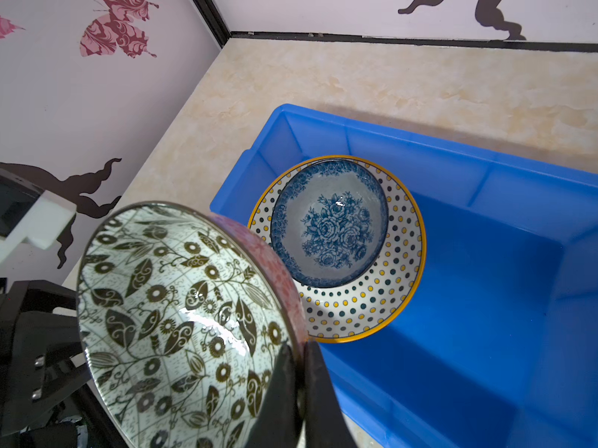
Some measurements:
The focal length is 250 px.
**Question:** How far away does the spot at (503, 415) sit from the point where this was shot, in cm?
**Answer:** Approx. 23.4 centimetres.

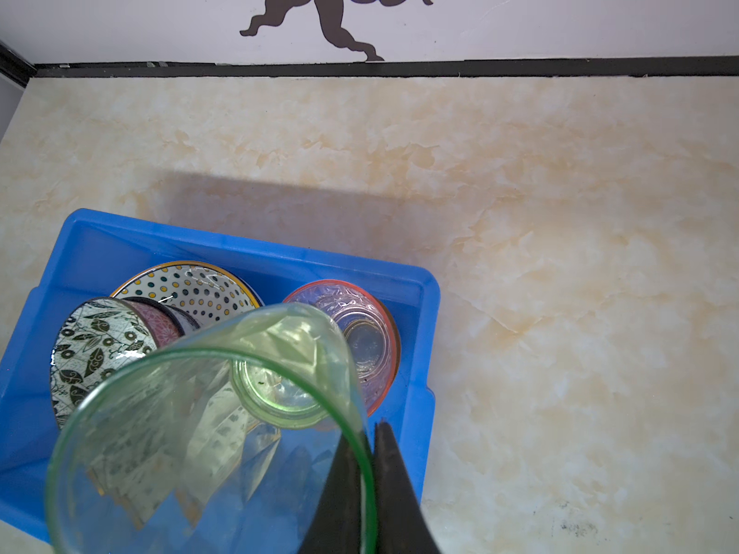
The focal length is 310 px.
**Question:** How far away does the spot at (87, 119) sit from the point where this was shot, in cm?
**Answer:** Approx. 46.1 centimetres.

